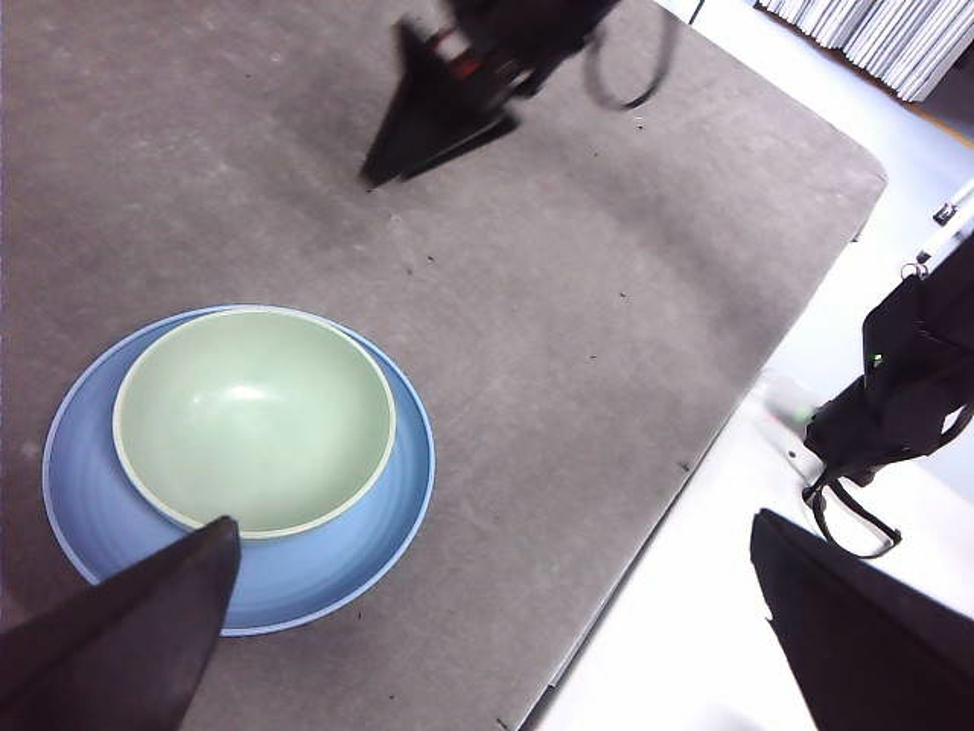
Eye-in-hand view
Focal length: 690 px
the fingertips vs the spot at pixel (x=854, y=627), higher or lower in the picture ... higher
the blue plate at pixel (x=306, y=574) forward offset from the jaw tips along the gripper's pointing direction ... 8 inches
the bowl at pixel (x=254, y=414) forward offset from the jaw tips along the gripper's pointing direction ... 11 inches
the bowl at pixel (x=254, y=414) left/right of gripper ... left
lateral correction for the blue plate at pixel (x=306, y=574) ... left
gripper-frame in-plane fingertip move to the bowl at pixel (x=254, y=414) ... left: 6 inches, then down: 4 inches
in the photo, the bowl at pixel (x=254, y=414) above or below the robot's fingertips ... above
